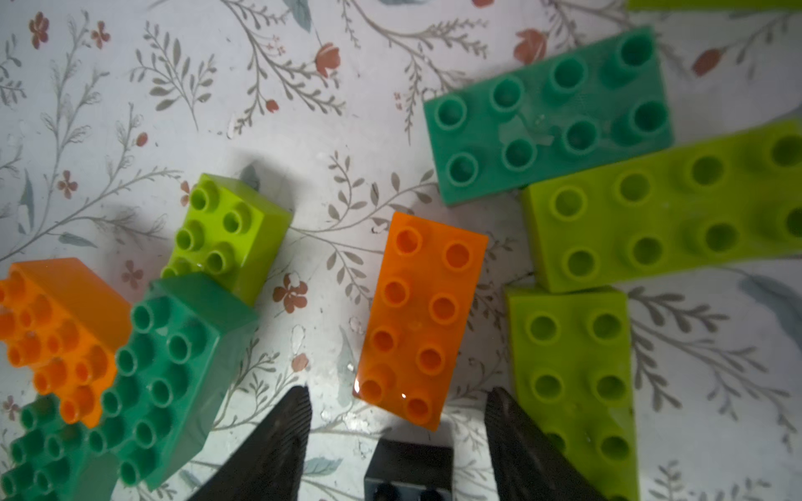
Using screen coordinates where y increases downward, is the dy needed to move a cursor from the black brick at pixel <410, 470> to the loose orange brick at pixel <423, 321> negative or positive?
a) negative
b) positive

a

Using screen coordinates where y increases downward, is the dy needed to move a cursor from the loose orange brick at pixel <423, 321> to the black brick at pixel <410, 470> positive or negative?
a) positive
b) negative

a

